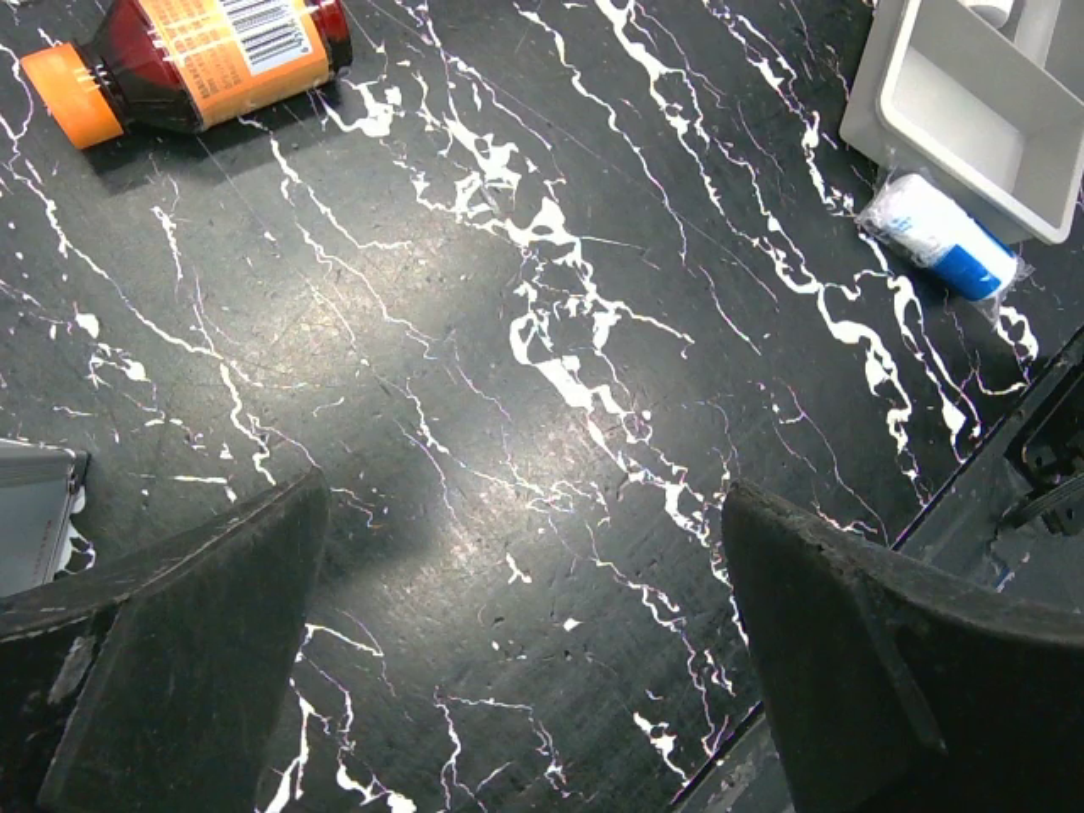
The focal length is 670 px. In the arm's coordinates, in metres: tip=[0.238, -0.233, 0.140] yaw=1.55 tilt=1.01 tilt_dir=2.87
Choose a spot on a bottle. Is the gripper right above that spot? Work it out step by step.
Bottle: pixel (182, 66)
Going straight down, the gripper lands at: (412, 484)
Error right in the image ~ -0.085 m
Error up in the image ~ 0.133 m
Image right, in the arm's axes = (cos(yaw), sin(yaw)) = (cos(1.55), sin(1.55)) = (0.021, 1.000)
Image up, in the arm's axes = (-sin(yaw), cos(yaw)) = (-1.000, 0.021)
Move = error right * image right + error up * image up = -0.085 * (0.021, 1.000) + 0.133 * (-1.000, 0.021) = (-0.135, -0.082) m
Goal = tip + move = (0.238, -0.233) + (-0.135, -0.082) = (0.103, -0.315) m
Distance to move = sqrt((-0.135)**2 + (-0.082)**2) = 0.158 m
Lined up (within 0.02 m)? 0.158 >= 0.02, so no
